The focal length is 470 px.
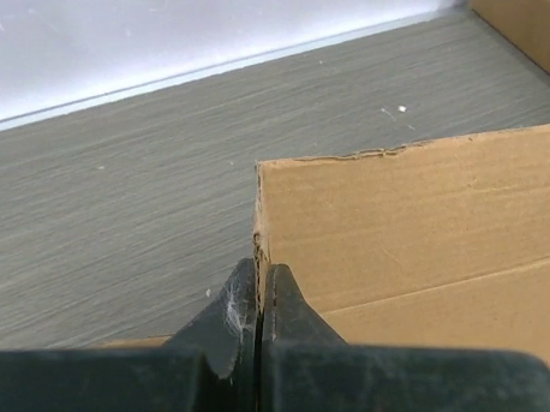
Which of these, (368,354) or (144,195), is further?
(144,195)

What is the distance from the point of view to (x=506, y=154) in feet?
0.538

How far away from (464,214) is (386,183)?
0.113 feet

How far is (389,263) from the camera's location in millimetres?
169

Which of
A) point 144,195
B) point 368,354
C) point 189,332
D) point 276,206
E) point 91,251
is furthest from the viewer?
point 144,195

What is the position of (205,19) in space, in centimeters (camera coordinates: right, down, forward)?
(-6.5, -17.5, 44.2)

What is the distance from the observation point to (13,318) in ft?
1.046

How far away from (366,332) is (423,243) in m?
0.040

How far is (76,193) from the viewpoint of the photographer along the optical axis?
0.377m

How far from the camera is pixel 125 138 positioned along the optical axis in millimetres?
412

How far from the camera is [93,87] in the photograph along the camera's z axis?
43.7 cm

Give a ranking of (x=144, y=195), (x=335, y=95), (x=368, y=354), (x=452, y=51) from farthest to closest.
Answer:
(x=452, y=51) > (x=335, y=95) > (x=144, y=195) > (x=368, y=354)

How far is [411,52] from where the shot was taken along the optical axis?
50.6 cm

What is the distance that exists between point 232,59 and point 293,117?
95 millimetres

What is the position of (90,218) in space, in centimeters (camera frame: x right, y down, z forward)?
(-14.6, 1.0, 36.7)

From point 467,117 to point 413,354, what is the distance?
0.472 meters

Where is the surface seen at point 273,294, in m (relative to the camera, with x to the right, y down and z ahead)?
(0.000, 0.022, 0.115)

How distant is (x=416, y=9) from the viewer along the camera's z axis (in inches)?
21.68

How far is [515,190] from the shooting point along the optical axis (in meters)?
0.170

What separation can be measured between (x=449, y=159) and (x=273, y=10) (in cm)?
35.9

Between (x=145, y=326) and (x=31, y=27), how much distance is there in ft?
0.845

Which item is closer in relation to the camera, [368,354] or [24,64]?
[368,354]

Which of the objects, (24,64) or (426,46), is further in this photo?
(426,46)
